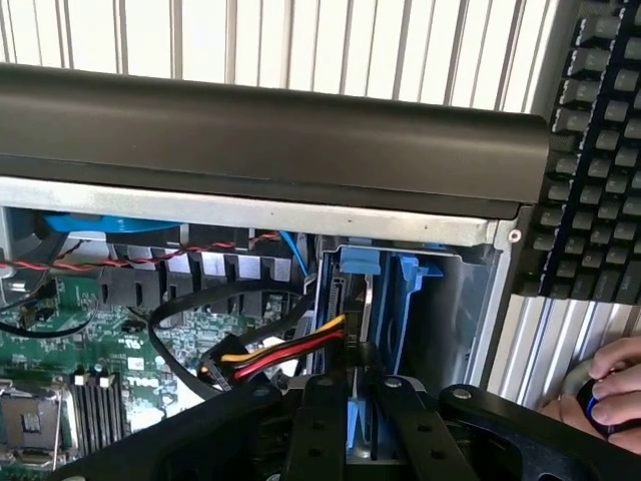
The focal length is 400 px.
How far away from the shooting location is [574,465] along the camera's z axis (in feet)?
0.251

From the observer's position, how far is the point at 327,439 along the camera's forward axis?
0.262 ft

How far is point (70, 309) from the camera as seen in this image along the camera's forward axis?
0.322m

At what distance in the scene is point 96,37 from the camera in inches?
11.11

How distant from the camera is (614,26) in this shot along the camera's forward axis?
24.8 cm

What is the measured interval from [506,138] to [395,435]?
4.20 inches

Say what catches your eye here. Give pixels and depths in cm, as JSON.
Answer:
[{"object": "black keyboard", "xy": [591, 149], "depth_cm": 27.6}]

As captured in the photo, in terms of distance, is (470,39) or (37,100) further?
(470,39)

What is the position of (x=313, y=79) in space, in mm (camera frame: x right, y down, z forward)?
(-5, -123, 292)

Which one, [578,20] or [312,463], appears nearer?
[312,463]

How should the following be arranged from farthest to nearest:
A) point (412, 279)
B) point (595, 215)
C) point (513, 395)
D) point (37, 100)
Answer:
point (513, 395)
point (595, 215)
point (412, 279)
point (37, 100)

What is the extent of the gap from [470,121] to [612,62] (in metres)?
0.197

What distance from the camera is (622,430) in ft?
1.081

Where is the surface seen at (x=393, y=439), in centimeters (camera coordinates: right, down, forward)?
(1.6, 4.4, 8.8)

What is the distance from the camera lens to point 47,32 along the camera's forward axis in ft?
0.920

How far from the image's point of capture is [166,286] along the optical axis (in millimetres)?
237

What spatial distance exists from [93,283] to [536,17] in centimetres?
39.2

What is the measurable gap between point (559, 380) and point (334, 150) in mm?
364
